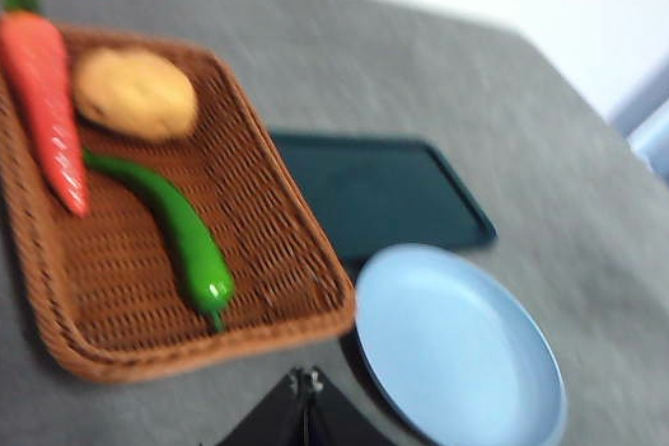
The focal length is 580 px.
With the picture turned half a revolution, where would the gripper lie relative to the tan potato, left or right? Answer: Left
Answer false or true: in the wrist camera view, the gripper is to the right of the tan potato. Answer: True
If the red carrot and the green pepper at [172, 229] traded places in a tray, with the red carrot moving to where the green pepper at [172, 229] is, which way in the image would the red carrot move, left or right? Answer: Right
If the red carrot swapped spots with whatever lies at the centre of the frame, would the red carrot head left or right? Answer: Right
